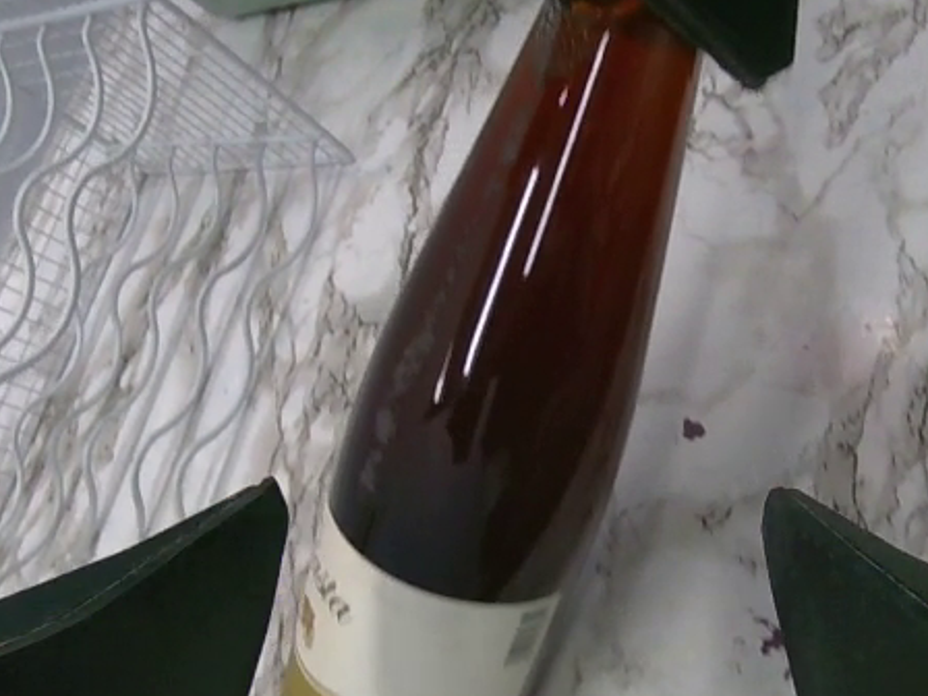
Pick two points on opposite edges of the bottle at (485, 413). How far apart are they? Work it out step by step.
Real size ~ 6.6 cm
Opposite edges: (365, 375), (618, 456)
Size in pixels = sqrt((618 - 365)**2 + (456 - 375)**2) = 266 px
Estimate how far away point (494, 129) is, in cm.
17.9
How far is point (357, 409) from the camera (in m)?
0.206
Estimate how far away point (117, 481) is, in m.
0.445
